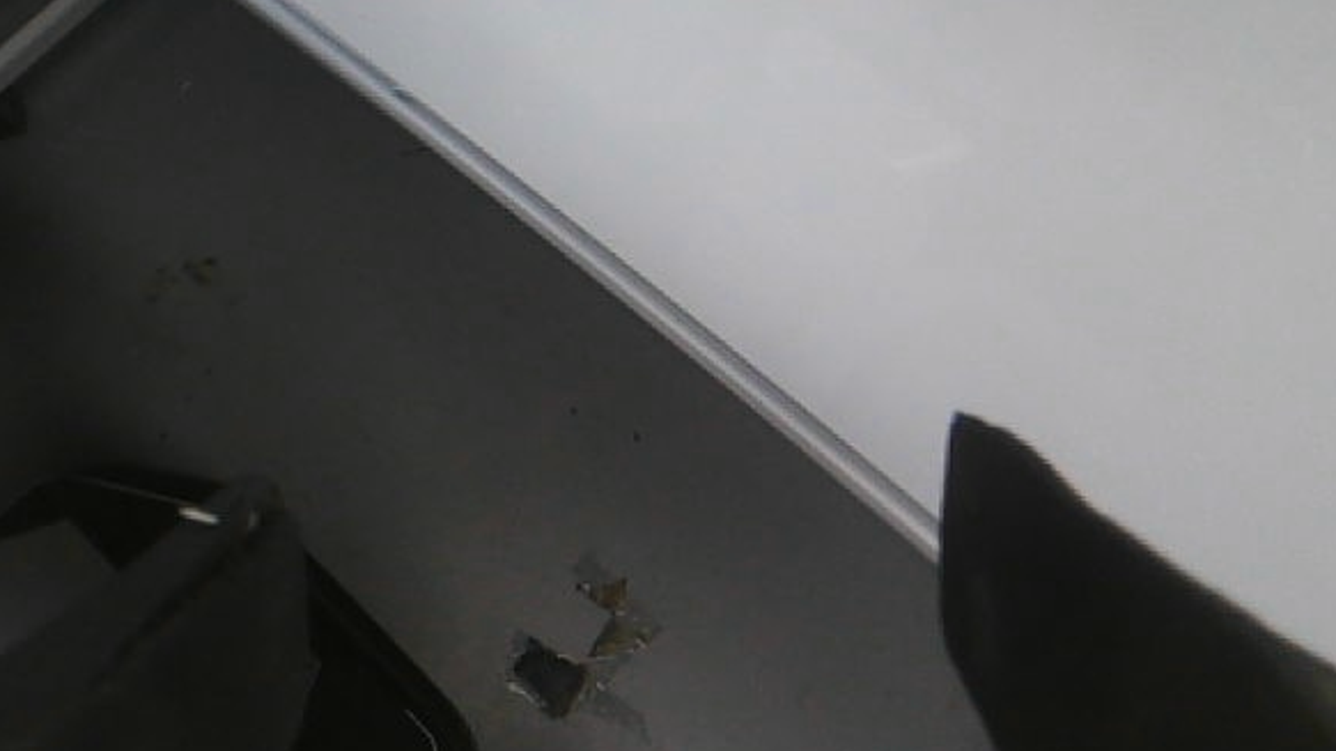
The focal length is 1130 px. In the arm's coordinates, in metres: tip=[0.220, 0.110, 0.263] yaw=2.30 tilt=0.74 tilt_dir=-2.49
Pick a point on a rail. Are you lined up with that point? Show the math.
Rail: at (570, 235)
Going straight down, the gripper lands at: (568, 684)
Error right in the picture ≈ -0.003 m
Error up in the picture ≈ 0.168 m
Picture right, in the arm's axes = (cos(yaw), sin(yaw)) = (cos(2.30), sin(2.30)) = (-0.666, 0.746)
Picture up, in the arm's axes = (-sin(yaw), cos(yaw)) = (-0.746, -0.666)
Move = error right × picture right + error up × picture up = -0.003 × (-0.666, 0.746) + 0.168 × (-0.746, -0.666) = (-0.123, -0.114) m
Goal = tip + move = (0.220, 0.110) + (-0.123, -0.114) = (0.097, -0.004) m
Distance to move = √((-0.123)² + (-0.114)²) = 0.168 m
Lined up (within 0.02 m)? 0.168 ≥ 0.02, so no
